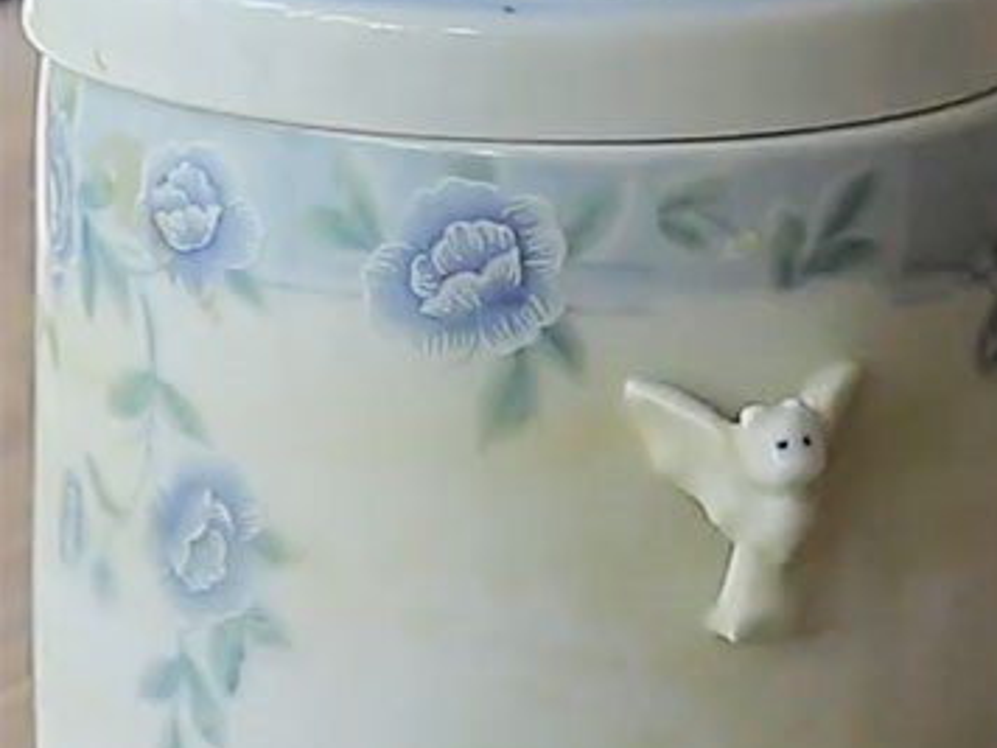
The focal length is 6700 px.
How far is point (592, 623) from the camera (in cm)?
104.6
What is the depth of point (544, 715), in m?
1.049
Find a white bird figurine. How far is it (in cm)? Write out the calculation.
Position in the image: (746, 483)
Edge pixels: (740, 413), (771, 637)
Apparent size = sqrt((771 - 740)**2 + (637 - 413)**2) = 226 px
Actual size ~ 3.5 cm
Distance from the camera = focal length * actual size / apparent size = 6700 * 3.5 / 226 = 103.8 cm
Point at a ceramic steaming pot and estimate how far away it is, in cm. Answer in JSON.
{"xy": [544, 435], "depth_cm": 103.9}
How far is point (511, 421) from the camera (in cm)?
103.9
